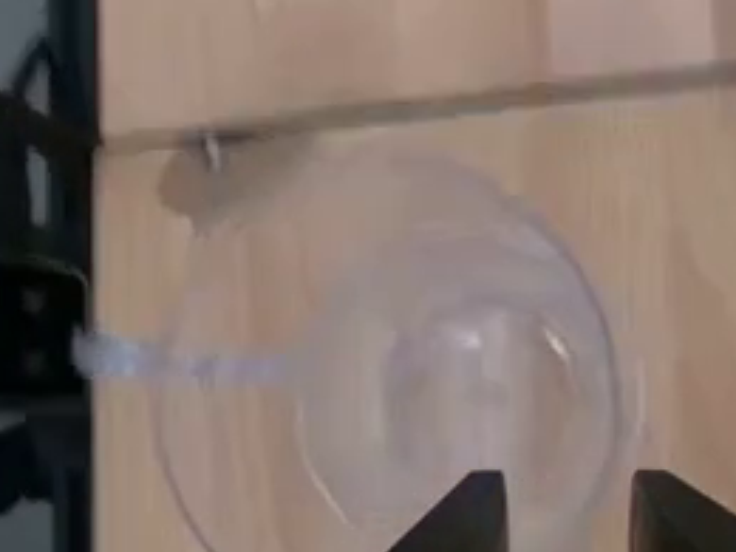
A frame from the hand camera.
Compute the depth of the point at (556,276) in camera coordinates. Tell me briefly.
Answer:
I'd say 8.1 inches.
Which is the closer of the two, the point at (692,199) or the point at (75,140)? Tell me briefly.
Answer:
The point at (692,199) is nearer.
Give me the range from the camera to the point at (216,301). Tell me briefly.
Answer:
Looks like 9.4 inches.
